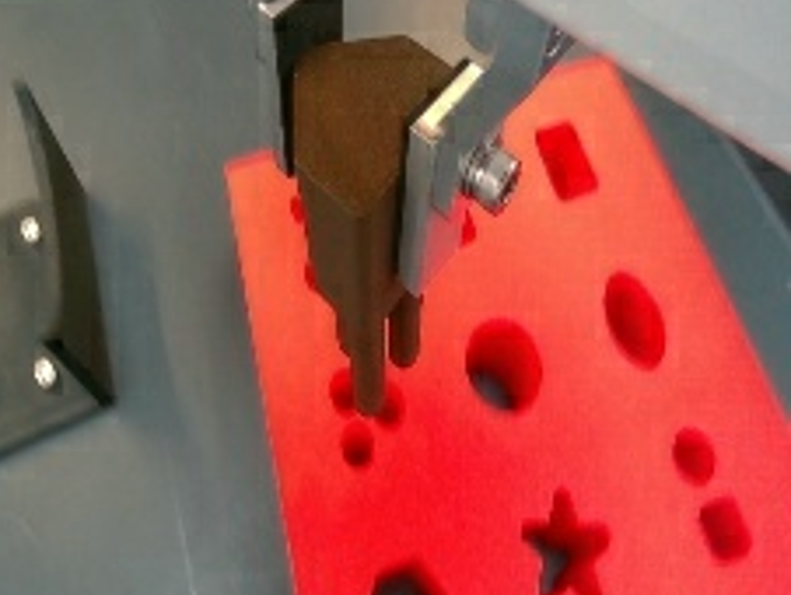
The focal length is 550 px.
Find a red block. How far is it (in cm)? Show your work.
Pixel: (586, 393)
Edge pixels: (279, 478), (746, 344)
Apparent size = sqrt((746 - 279)**2 + (478 - 344)**2) = 486 px
Physical size ~ 22.5 cm
Depth = focal length * physical size / apparent size = 550 * 22.5 / 486 = 25.5 cm
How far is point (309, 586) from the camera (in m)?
0.224
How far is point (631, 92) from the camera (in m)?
0.371
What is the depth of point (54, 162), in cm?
30.1
